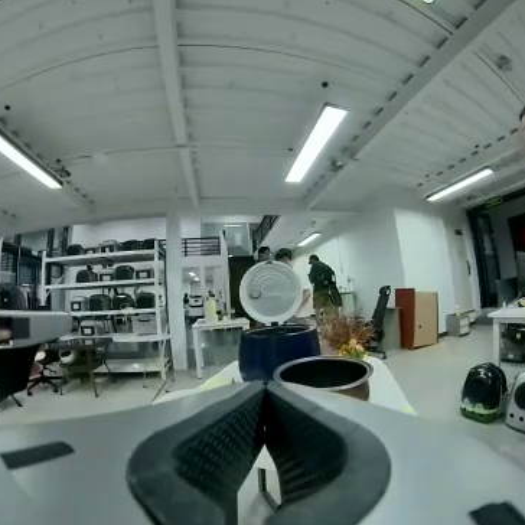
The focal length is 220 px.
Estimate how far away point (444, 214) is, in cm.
371.6
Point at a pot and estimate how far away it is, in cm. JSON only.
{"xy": [267, 348], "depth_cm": 61.6}
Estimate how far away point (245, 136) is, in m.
2.198
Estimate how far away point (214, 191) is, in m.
3.402
